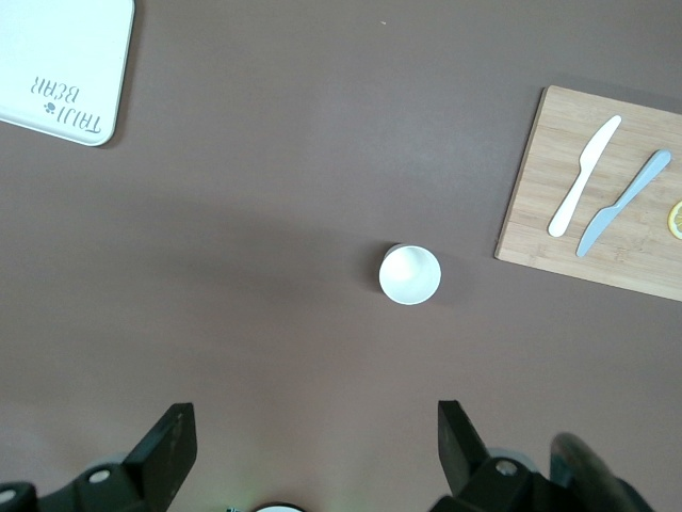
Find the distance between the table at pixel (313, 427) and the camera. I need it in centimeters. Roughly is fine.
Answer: 66 cm.
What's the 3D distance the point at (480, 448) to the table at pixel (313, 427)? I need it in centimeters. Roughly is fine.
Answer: 59 cm.
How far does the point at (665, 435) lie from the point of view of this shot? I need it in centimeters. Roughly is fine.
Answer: 64 cm.
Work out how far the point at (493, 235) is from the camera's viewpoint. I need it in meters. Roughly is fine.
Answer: 0.59 m.
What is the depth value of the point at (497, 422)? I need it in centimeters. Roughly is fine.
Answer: 64 cm.
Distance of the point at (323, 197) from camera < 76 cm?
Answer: Yes.
